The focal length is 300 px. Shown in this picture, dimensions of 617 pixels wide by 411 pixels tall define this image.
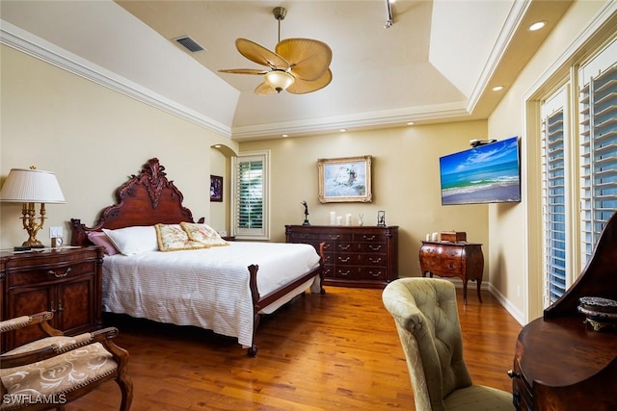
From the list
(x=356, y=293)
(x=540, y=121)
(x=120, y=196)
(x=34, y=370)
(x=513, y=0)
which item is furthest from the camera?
(x=356, y=293)

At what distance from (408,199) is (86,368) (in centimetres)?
475

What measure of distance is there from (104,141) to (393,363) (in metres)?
3.95

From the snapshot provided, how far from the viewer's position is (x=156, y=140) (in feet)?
14.2

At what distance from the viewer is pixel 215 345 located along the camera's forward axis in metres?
2.80

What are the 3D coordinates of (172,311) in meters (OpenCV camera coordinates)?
(-1.30, 1.01, 2.83)

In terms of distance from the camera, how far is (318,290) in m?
4.46

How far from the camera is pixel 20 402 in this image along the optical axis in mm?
1268

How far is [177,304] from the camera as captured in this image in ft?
9.18

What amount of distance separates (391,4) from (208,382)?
12.5ft

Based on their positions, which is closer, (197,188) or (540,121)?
(540,121)

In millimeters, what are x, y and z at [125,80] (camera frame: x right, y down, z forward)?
(-2321, -1592, 3775)

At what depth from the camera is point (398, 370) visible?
7.59 ft

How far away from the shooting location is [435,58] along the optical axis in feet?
13.1

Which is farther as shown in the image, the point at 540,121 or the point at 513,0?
the point at 540,121

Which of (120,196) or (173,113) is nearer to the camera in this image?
(120,196)

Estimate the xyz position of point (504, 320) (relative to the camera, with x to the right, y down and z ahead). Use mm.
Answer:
(2208, 1291, 3344)

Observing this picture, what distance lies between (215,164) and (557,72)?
218 inches

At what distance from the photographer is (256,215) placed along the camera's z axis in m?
6.17

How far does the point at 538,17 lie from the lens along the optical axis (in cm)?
228

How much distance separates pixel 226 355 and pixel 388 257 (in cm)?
303

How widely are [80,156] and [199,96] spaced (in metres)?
2.00

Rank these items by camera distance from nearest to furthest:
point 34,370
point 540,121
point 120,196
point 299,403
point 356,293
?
point 34,370, point 299,403, point 540,121, point 120,196, point 356,293
